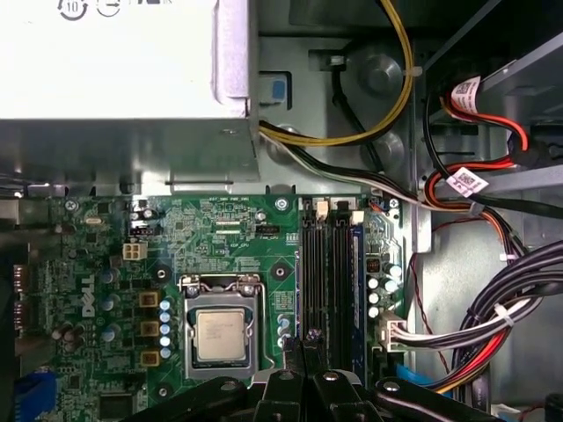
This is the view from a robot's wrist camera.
What's the camera's distance to the spot at (215, 357)? Tell me briefly.
Depth: 21.6cm.
Please tell me the depth of the spot at (449, 388) as seen from the camera. Tell me briefly.
17.7cm or so.
Is the gap between the camera and the spot at (249, 214) smaller than 30cm?
yep
Could you estimate how far the spot at (37, 349) is from the camera? Tell me briefly.
Roughly 20.6cm.
